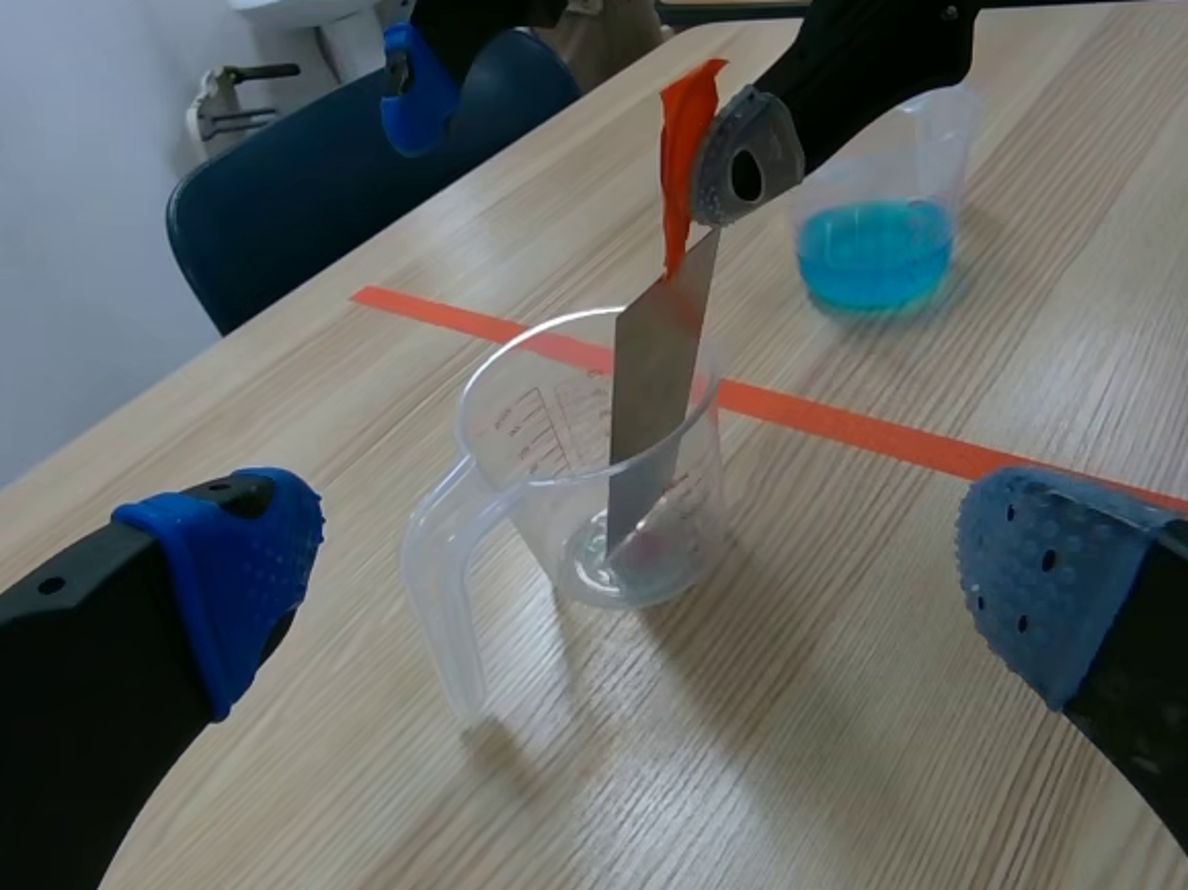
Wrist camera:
The real width of the blue liquid is roughly 7 centimetres.
The distance between the camera and the strip at pixel [932, 452] comes out to 33 centimetres.
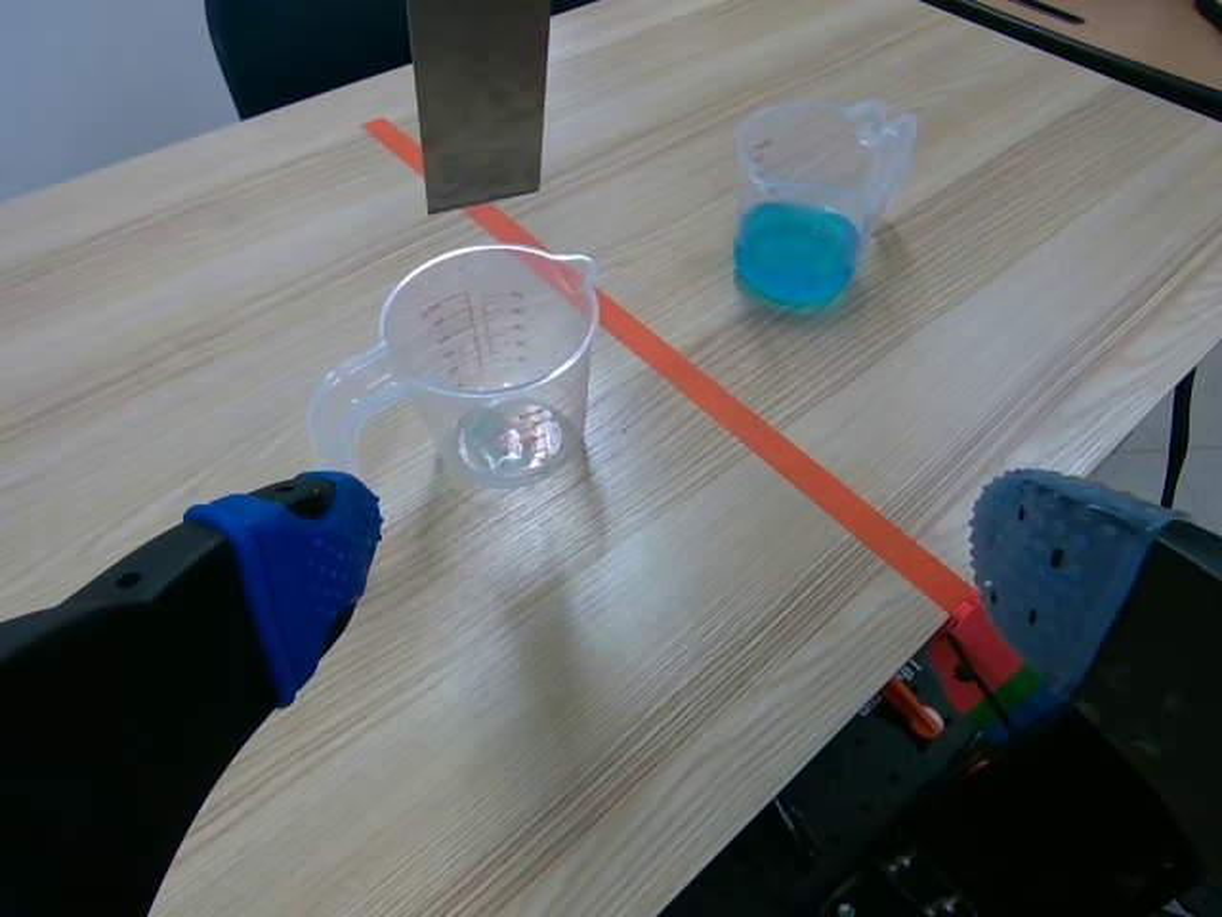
The distance between the camera and the strip at pixel [902, 553] comes out to 36 centimetres.
